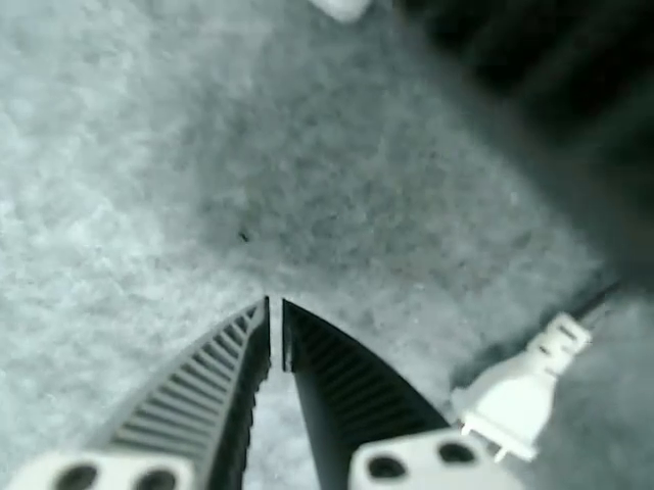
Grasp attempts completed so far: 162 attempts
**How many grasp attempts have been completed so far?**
162 attempts

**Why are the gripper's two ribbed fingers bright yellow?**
The gripper's ribbed fingers are not yellow; they appear black or dark grey.

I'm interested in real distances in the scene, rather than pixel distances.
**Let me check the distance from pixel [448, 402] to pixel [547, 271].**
Roughly 0.048 m.

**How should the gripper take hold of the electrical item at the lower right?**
It should grasp the item by its moulded body rather than pulling on the cord or pressing on the metal prongs.

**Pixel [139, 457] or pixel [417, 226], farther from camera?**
Pixel [417, 226].

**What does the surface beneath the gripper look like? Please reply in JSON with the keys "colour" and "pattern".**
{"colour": "grey", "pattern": "mottled"}

